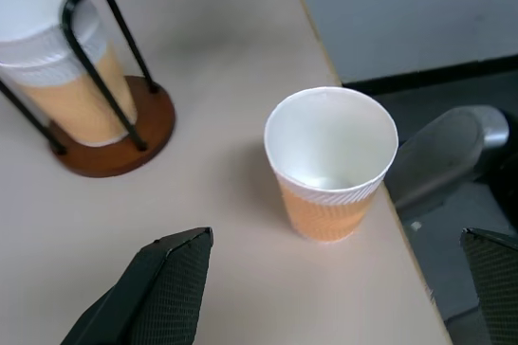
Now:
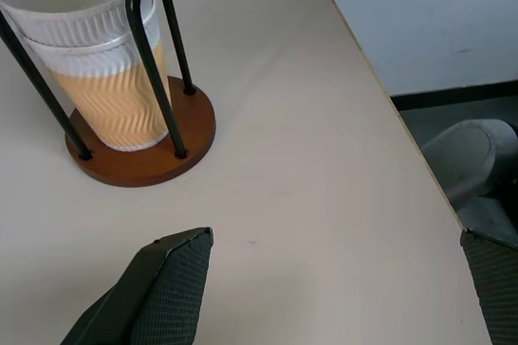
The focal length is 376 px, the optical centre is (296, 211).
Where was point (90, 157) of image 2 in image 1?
[65, 153]
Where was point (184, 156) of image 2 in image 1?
[145, 149]
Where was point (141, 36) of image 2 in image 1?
[80, 52]
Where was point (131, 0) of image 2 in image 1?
[65, 24]
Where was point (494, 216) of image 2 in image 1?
[483, 202]
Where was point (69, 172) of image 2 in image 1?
[50, 166]
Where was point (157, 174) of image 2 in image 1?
[121, 167]
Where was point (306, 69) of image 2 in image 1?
[268, 64]
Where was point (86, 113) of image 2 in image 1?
[54, 116]
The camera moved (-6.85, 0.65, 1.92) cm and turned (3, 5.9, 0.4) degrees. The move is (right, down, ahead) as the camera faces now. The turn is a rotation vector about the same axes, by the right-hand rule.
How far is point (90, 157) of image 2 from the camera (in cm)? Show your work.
In image 1: (65, 153)
Lens distortion: small
Without the rotation = (65, 153) rotated by (-3, -5.9, -0.4) degrees = (9, 171)
Shift in x = 9 − 90 = -81 px
Pixels from centre = 9 − 296 = -287 px
Depth = (focal length × move right − pixels from centre × move ahead) / shift = (376 × (-6.85) − (-287) × 1.92) / (-81) = (-2575.6 − (-551.04)) / (-81) = -2024.56 / (-81) = 25.0 cm
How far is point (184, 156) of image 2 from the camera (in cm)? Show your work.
In image 1: (145, 149)
Lens distortion: small
Without the rotation = (145, 149) rotated by (-3, -5.9, -0.4) degrees = (99, 168)
Shift in x = 99 − 184 = -85 px
Pixels from centre = 99 − 296 = -197 px
Depth = (focal length × move right − pixels from centre × move ahead) / shift = (376 × (-6.85) − (-197) × 1.92) / (-85) = (-2575.6 − (-378.24)) / (-85) = -2197.36 / (-85) = 25.9 cm
